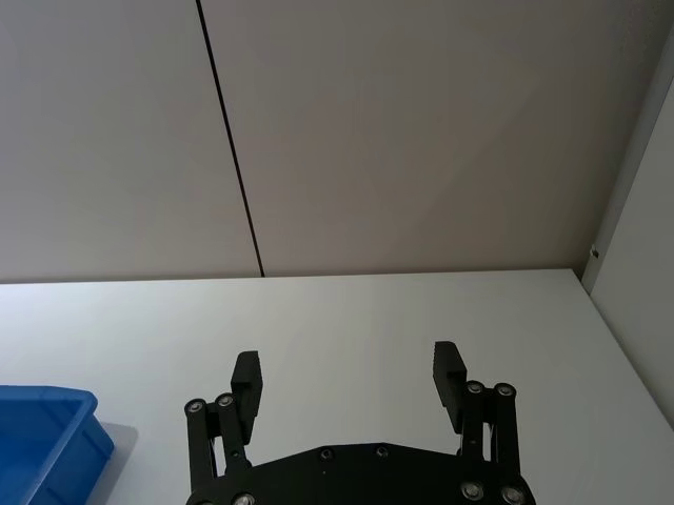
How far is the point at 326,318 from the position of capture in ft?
1.700

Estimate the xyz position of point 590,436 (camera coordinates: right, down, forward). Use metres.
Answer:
(0.232, 0.167, 0.374)

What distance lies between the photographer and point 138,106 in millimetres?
462

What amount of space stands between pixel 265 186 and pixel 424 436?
331mm

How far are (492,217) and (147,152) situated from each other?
1.405 ft

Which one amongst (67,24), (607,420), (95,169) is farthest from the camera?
(95,169)

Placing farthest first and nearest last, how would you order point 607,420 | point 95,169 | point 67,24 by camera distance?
point 95,169, point 67,24, point 607,420

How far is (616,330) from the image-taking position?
0.464 m

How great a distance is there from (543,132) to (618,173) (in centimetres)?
10.3

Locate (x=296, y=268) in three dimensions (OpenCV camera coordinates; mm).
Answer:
(-55, 22, 591)

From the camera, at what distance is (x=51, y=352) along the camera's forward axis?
20.00 inches

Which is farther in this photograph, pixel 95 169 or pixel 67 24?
pixel 95 169

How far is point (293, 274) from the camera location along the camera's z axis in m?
0.598

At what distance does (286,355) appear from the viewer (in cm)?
47.7

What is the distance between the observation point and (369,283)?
56.4 centimetres

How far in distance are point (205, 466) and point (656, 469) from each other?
0.399 meters

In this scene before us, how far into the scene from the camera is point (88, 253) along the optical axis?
1.959 ft

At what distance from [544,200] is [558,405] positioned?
0.775 feet

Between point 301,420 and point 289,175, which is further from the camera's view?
point 289,175

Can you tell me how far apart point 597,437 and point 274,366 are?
322mm

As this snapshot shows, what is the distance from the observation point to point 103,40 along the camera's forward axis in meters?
0.421

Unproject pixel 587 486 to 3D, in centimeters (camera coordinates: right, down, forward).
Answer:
(20.9, 19.4, 34.0)
